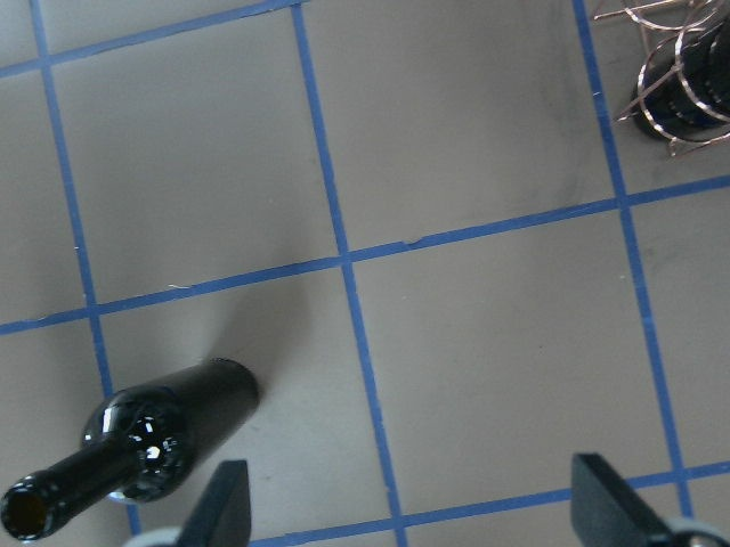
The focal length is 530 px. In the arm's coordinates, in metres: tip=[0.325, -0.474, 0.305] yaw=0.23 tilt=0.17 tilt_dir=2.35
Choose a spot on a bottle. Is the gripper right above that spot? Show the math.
Bottle: at (157, 427)
Where the gripper would land: (413, 357)
Error right in the picture ≈ -0.154 m
Error up in the picture ≈ -0.025 m
Picture right, in the arm's axes = (cos(yaw), sin(yaw)) = (cos(0.23), sin(0.23)) = (0.974, 0.228)
Picture up, in the arm's axes = (-sin(yaw), cos(yaw)) = (-0.228, 0.974)
Move = error right × picture right + error up × picture up = -0.154 × (0.974, 0.228) + (-0.025) × (-0.228, 0.974) = (-0.144, -0.059) m
Goal = tip + move = (0.325, -0.474) + (-0.144, -0.059) = (0.181, -0.533) m
Length of the move = √((-0.144)² + (-0.059)²) = 0.156 m
Lined up (within 0.02 m)? 0.156 ≥ 0.02, so no
